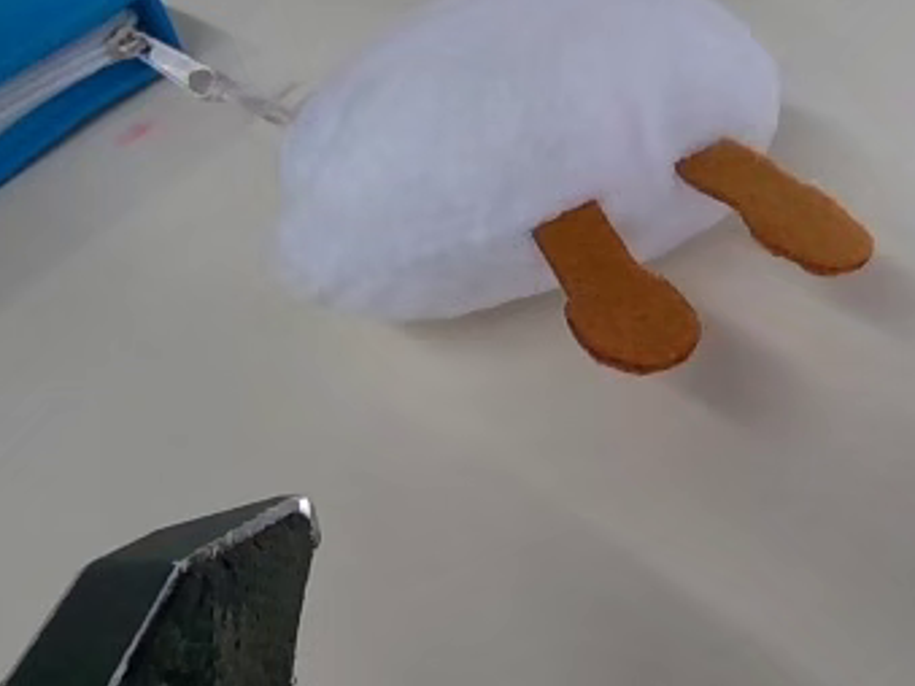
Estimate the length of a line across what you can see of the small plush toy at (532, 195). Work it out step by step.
Real span ≈ 9.1 cm
Opposite edges: (332, 301), (774, 68)
Span in pixels = √((774 − 332)² + (301 − 68)²) = 500 px
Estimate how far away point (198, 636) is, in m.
0.07
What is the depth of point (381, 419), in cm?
17.6
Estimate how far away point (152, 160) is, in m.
0.24
